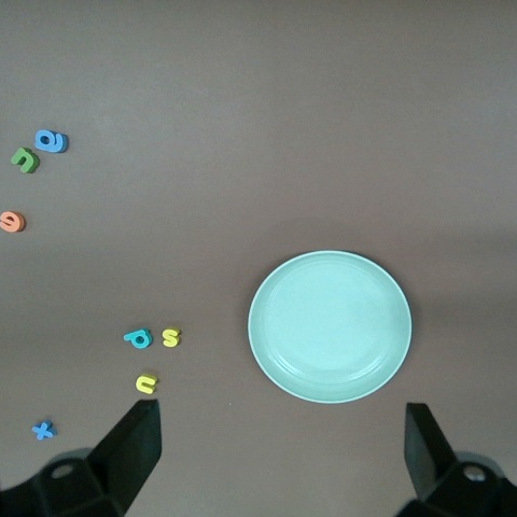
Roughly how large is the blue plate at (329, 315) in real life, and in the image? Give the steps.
Real size ≈ 19.7 cm
Edges: (249, 327), (410, 327)
Apparent size = 410 − 249 = 161 px
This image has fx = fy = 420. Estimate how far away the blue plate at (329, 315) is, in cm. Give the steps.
Depth = focal length × real size ÷ apparent size = 420 × 19.7 ÷ 161 = 51.4 cm
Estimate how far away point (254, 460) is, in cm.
58.4
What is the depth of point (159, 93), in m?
0.48
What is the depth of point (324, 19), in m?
0.45
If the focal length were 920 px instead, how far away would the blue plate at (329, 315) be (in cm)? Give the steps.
Depth = focal length × real size ÷ apparent size = 920 × 19.7 ÷ 161 = 112.6 cm
